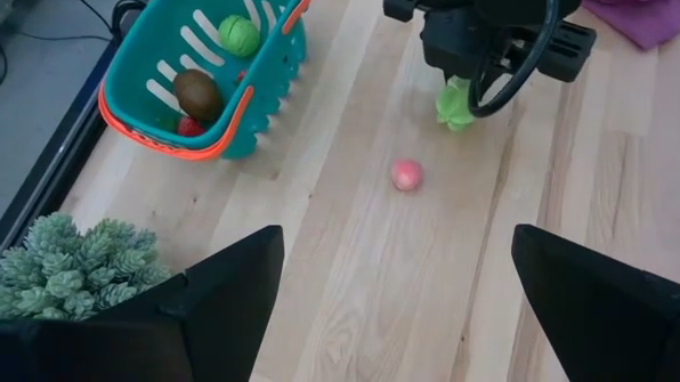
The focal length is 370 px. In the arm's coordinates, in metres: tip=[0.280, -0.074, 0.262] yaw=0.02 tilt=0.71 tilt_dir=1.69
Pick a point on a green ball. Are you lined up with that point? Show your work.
Green ball: pixel (240, 34)
Spot straight below the gripper: (402, 295)
Gap right in the picture ≈ -0.189 m
Gap up in the picture ≈ 0.304 m
Picture right, in the arm's axes = (cos(yaw), sin(yaw)) = (cos(0.02), sin(0.02)) = (1.000, 0.020)
Picture up, in the arm's axes = (-sin(yaw), cos(yaw)) = (-0.020, 1.000)
Move = gap right * picture right + gap up * picture up = -0.189 * (1.000, 0.020) + 0.304 * (-0.020, 1.000) = (-0.195, 0.300) m
Goal = tip + move = (0.280, -0.074) + (-0.195, 0.300) = (0.085, 0.226) m
Distance to move = sqrt((-0.195)^2 + 0.300^2) = 0.358 m
Lined up (within 0.02 m)? 0.358 >= 0.02, so no
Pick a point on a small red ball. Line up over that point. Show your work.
Small red ball: pixel (406, 172)
Spot straight below the gripper: (402, 295)
Gap right in the picture ≈ 0.007 m
Gap up in the picture ≈ 0.119 m
Picture right, in the arm's axes = (cos(yaw), sin(yaw)) = (cos(0.02), sin(0.02)) = (1.000, 0.020)
Picture up, in the arm's axes = (-sin(yaw), cos(yaw)) = (-0.020, 1.000)
Move = gap right * picture right + gap up * picture up = 0.007 * (1.000, 0.020) + 0.119 * (-0.020, 1.000) = (0.005, 0.119) m
Goal = tip + move = (0.280, -0.074) + (0.005, 0.119) = (0.285, 0.045) m
Distance to move = sqrt(0.005^2 + 0.119^2) = 0.119 m
Already lined up (within 0.02 m)? 0.119 >= 0.02, so no
